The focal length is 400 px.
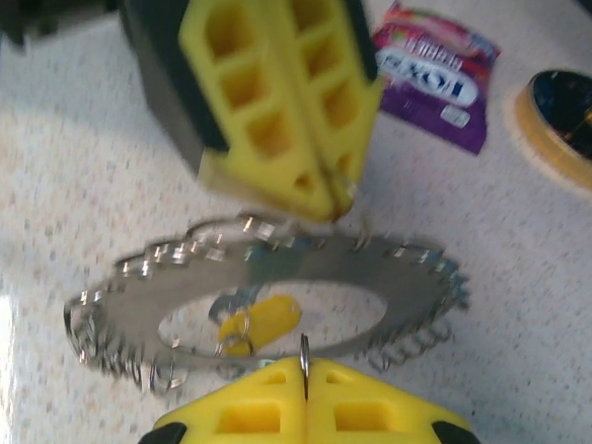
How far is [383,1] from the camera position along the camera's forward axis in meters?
0.458

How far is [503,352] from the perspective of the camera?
0.244 metres

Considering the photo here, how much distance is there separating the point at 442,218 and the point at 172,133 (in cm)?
24.1

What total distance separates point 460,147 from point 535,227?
0.090 meters

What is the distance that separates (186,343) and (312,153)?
153 mm

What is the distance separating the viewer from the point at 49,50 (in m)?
0.309

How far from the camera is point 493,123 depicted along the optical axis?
373 mm

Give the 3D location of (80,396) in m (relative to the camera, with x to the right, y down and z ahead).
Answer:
(-0.103, 0.083, 0.187)

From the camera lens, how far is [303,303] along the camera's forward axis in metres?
0.236

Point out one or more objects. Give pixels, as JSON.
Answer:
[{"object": "keyring", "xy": [309, 269]}]

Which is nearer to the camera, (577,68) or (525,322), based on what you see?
(525,322)

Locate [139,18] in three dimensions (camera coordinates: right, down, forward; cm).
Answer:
(-2.9, -3.8, 7.5)

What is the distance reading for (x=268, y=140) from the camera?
98mm

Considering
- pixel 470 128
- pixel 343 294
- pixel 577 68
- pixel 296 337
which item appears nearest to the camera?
pixel 296 337

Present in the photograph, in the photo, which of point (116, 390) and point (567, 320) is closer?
point (116, 390)

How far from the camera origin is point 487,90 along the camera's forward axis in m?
0.365

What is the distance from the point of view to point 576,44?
0.501 meters
